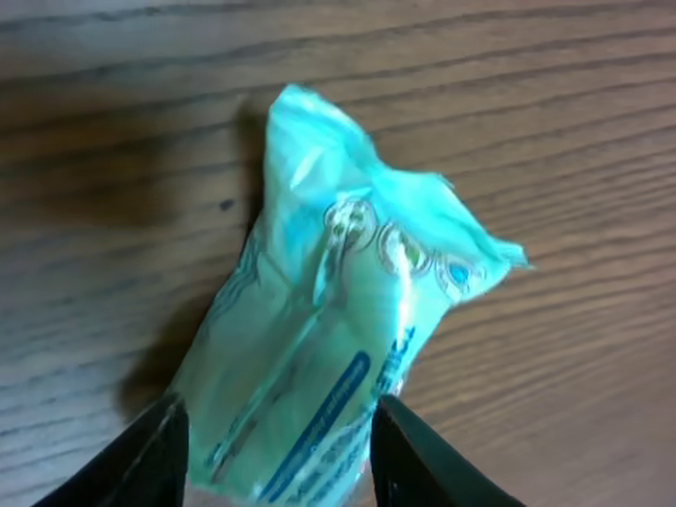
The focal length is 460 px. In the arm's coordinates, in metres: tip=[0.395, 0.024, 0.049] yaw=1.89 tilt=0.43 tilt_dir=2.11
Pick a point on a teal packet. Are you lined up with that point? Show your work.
Teal packet: at (323, 310)
Going straight down, the gripper lands at: (222, 335)
Gap right in the picture ≈ 0.019 m
Gap up in the picture ≈ 0.015 m
Picture right, in the arm's axes = (cos(yaw), sin(yaw)) = (cos(1.89), sin(1.89)) = (-0.314, 0.949)
Picture up, in the arm's axes = (-sin(yaw), cos(yaw)) = (-0.949, -0.314)
Move = gap right × picture right + gap up × picture up = 0.019 × (-0.314, 0.949) + 0.015 × (-0.949, -0.314) = (-0.020, 0.013) m
New position = tip + move = (0.395, 0.024) + (-0.020, 0.013) = (0.375, 0.037) m
Distance to move = √((-0.020)² + 0.013²) = 0.024 m
Lined up (within 0.02 m)? 0.024 ≥ 0.02, so no
